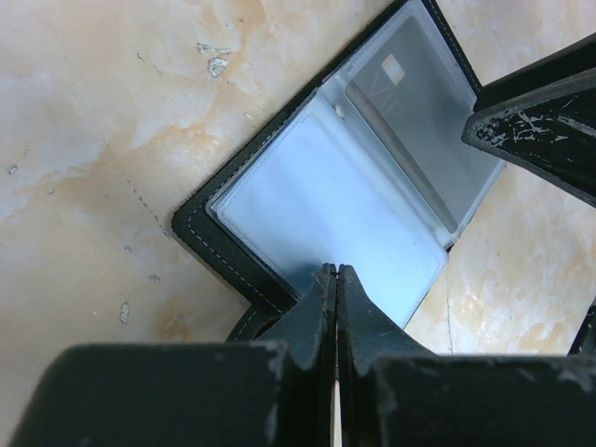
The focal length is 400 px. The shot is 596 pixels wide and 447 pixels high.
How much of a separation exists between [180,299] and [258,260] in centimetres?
2.8

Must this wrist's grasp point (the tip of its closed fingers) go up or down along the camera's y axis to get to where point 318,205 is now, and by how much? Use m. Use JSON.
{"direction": "up", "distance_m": 0.026}

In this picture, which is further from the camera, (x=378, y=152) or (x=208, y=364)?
(x=378, y=152)

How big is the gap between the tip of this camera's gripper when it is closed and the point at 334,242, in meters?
0.013

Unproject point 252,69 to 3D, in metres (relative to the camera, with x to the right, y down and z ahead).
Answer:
(-0.016, -0.056, 0.147)

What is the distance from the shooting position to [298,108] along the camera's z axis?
149 millimetres

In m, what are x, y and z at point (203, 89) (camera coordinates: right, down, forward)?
(-0.031, -0.045, 0.139)

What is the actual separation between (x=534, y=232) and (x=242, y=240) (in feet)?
0.635

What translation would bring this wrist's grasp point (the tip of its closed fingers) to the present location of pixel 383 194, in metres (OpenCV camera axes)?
(0.021, -0.031, 0.016)

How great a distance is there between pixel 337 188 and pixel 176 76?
0.067 m

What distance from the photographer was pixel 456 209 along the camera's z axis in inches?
7.30

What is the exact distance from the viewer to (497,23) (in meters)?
0.220

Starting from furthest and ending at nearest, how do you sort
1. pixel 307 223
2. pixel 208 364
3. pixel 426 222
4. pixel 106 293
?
pixel 426 222
pixel 307 223
pixel 106 293
pixel 208 364

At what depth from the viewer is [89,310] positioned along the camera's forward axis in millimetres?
122

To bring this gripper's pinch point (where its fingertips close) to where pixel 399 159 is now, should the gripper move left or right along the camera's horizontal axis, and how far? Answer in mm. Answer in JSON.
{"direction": "right", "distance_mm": 28}

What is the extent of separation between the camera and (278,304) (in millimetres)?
143

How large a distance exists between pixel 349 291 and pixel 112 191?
7.7 cm

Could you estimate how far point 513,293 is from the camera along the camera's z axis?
0.738ft

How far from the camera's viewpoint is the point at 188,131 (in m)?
0.136

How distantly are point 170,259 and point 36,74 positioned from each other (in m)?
0.063

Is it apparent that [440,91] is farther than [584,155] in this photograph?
Yes

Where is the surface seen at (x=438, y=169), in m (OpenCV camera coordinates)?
(0.064, -0.025, 0.179)

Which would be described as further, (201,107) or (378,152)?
(378,152)

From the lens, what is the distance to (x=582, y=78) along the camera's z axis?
12.6cm

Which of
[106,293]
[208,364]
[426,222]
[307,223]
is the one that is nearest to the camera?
[208,364]

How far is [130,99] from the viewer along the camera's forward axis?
12.8 centimetres

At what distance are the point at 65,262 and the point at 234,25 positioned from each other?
95 mm
